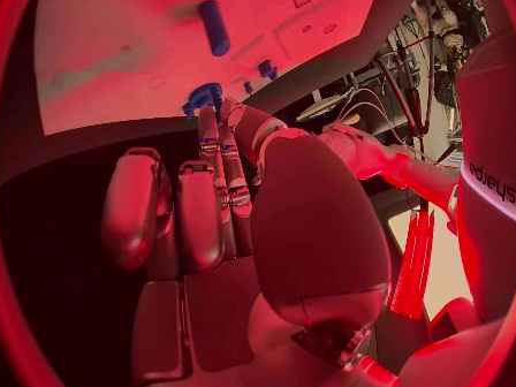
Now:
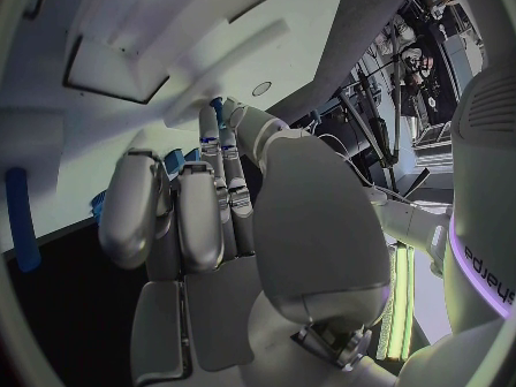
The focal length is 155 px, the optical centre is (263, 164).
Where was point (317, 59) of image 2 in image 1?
[363, 17]
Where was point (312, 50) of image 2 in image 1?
[360, 10]
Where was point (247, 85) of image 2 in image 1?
[322, 23]
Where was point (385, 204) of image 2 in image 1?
[412, 160]
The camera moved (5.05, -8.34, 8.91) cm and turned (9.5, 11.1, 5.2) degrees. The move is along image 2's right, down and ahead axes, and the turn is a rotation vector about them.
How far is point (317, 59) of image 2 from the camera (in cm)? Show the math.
Match in image 1: (363, 17)
Lens distortion: too large to triangulate
Depth ≈ 17.7 cm
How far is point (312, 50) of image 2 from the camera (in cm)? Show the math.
Match in image 1: (360, 10)
Lens distortion: too large to triangulate
Depth ≈ 14.9 cm
